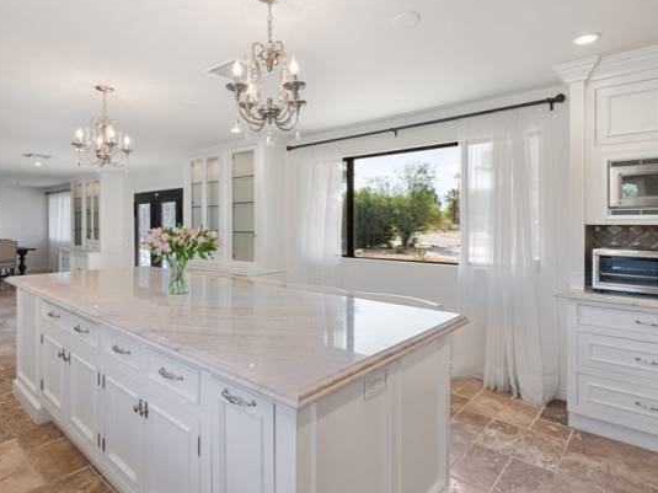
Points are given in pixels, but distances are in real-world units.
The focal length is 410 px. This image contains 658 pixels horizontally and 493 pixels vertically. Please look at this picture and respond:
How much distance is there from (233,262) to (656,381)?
398 centimetres

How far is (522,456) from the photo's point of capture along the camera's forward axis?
2.56 m

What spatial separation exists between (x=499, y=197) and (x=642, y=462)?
1.90 meters

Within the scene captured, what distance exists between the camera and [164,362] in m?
1.61

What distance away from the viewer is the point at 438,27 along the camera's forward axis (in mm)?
2212

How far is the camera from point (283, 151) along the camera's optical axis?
482 cm

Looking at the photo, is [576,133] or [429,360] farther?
[576,133]

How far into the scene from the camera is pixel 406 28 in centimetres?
220

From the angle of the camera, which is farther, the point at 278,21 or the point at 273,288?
the point at 273,288

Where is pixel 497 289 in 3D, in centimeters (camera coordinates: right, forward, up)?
(136, 353, -35)

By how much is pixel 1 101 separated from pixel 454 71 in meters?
3.60

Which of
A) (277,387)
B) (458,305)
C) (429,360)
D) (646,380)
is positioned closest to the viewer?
(277,387)

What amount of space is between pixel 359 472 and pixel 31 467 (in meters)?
1.92

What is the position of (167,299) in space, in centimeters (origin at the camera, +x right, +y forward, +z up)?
(-94, 228, -30)

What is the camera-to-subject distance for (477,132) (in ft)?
11.6

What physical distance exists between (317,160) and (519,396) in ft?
9.59

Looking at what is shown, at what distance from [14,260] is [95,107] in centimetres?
713

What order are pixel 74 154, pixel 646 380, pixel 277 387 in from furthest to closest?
pixel 74 154
pixel 646 380
pixel 277 387

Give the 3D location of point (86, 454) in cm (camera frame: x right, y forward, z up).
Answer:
(-135, 217, -115)

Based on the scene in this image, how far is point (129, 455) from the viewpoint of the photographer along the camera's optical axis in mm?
1829

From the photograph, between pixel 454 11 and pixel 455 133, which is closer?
pixel 454 11

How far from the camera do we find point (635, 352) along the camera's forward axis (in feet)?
8.89

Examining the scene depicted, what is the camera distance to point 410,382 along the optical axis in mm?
1697
